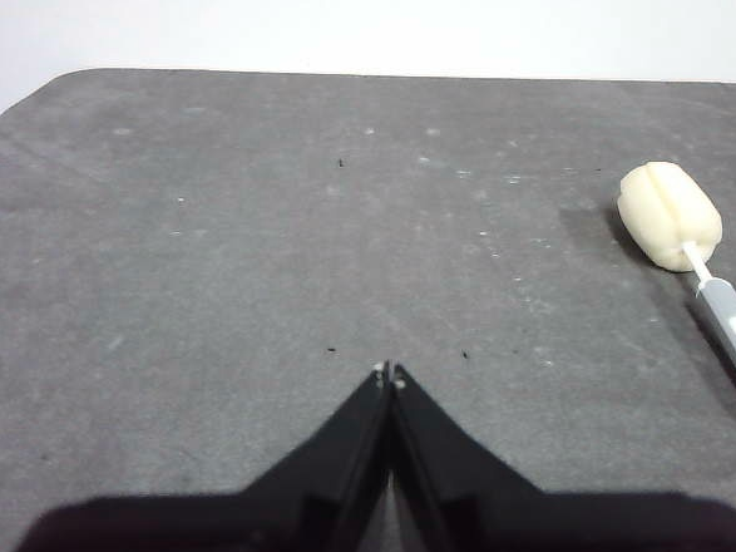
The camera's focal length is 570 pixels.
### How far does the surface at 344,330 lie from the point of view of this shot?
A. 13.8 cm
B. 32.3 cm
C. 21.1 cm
B

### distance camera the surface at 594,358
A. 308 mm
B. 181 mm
A

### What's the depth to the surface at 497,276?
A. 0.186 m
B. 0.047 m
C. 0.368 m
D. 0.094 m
C

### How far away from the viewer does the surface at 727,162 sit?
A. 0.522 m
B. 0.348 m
A

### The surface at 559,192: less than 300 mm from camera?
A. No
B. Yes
A

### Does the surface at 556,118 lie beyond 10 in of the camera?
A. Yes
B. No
A

